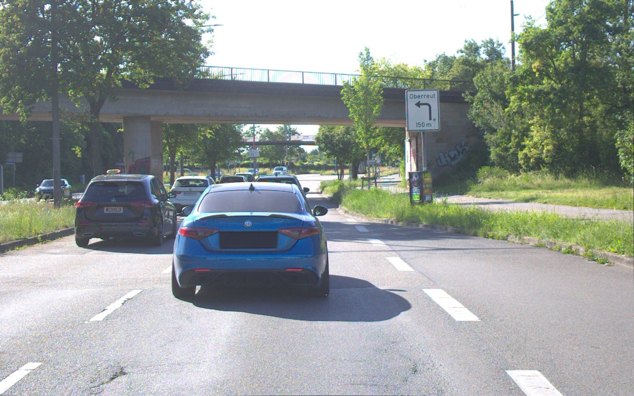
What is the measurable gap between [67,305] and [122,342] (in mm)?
3050

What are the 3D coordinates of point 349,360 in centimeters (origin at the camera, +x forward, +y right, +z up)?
(940, 28, -138)

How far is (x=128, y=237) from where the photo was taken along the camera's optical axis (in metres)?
22.7

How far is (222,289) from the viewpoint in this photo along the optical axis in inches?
493

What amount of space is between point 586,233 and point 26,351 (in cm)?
1428

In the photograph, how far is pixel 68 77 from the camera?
38.1 meters

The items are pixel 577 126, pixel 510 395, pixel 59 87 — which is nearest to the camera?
pixel 510 395

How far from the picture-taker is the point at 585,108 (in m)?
59.2

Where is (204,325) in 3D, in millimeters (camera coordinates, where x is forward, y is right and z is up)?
(11855, -1159, -1365)

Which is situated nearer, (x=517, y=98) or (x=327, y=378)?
(x=327, y=378)

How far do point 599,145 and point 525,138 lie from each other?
15.1 feet

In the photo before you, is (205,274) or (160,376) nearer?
(160,376)

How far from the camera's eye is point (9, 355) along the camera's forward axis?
9554 millimetres

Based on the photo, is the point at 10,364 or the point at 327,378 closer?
the point at 327,378

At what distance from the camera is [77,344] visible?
10193 mm

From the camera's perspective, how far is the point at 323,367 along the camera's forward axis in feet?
29.5

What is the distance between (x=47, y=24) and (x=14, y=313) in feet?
88.6

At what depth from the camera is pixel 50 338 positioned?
10.6m

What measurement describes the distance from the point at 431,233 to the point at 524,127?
113 feet

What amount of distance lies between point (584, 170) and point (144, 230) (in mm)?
38627

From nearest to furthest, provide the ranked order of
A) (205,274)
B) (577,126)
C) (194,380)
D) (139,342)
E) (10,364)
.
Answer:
(194,380) < (10,364) < (139,342) < (205,274) < (577,126)

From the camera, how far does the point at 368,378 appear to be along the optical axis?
8612 mm

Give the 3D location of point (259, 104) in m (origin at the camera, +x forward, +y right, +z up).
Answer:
(60.89, -2.97, 4.77)
